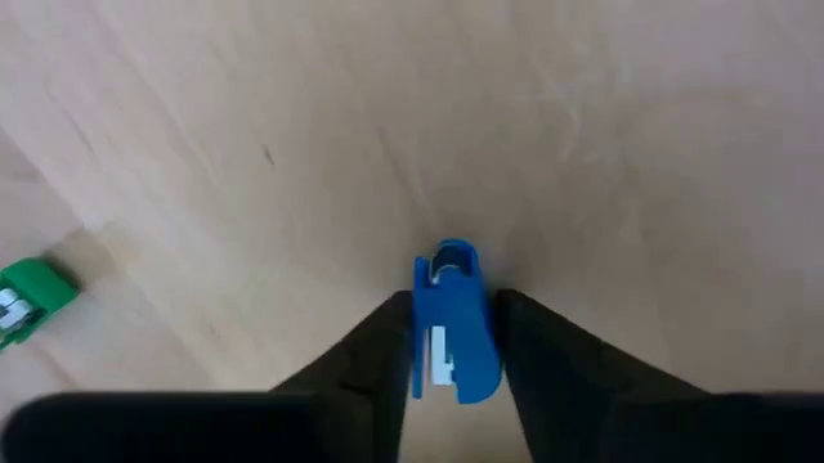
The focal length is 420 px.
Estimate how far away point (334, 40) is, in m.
0.09
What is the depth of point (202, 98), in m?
0.10
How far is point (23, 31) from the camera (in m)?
0.10
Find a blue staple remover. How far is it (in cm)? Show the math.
Pixel: (451, 308)
Endpoints: (456, 387), (458, 239)
Size in pixels = sqrt((458 - 456)**2 + (387 - 239)**2) = 148 px
Physical size ~ 3.5 cm
Distance from the camera = focal length * physical size / size in pixels = 420 * 3.5 / 148 = 9.9 cm
